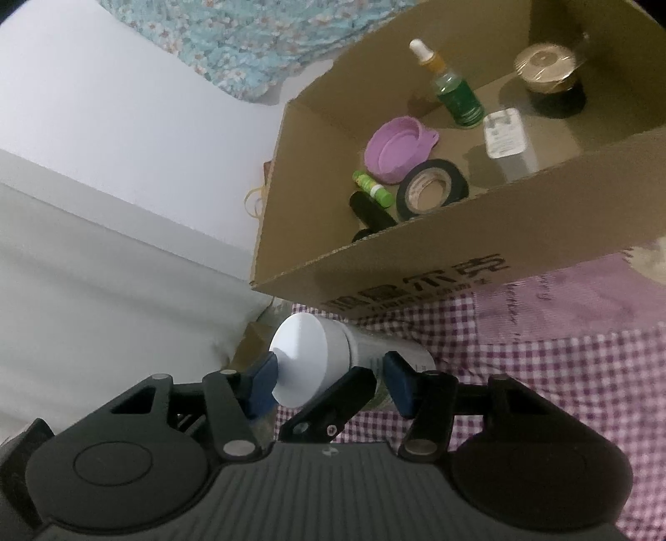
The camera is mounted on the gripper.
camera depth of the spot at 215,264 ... 105.7 centimeters.
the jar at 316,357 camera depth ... 13.2 centimeters.
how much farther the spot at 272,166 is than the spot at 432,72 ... 5.7 centimeters.
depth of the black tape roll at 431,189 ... 25.7 centimeters.
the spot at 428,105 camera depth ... 28.6 centimeters.
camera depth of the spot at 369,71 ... 25.7 centimeters.
